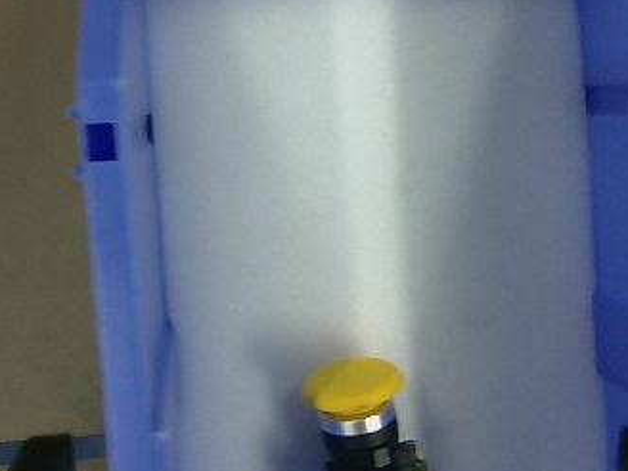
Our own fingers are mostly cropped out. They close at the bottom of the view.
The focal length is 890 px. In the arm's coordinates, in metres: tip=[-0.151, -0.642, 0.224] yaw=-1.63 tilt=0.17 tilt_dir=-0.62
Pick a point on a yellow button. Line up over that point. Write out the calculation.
Yellow button: at (351, 389)
Spot straight below the gripper: (265, 295)
Offset right in the image ≈ 0.030 m
Offset up in the image ≈ -0.032 m
Image right, in the arm's axes = (cos(yaw), sin(yaw)) = (cos(-1.63), sin(-1.63)) = (-0.059, -0.998)
Image up, in the arm's axes = (-sin(yaw), cos(yaw)) = (0.998, -0.059)
Move = offset right × image right + offset up × image up = 0.030 × (-0.059, -0.998) + (-0.032) × (0.998, -0.059) = (-0.034, -0.028) m
Goal = tip + move = (-0.151, -0.642) + (-0.034, -0.028) = (-0.185, -0.670) m
Distance to move = √((-0.034)² + (-0.028)²) = 0.044 m
Already lined up (within 0.02 m)? 0.044 ≥ 0.02, so no
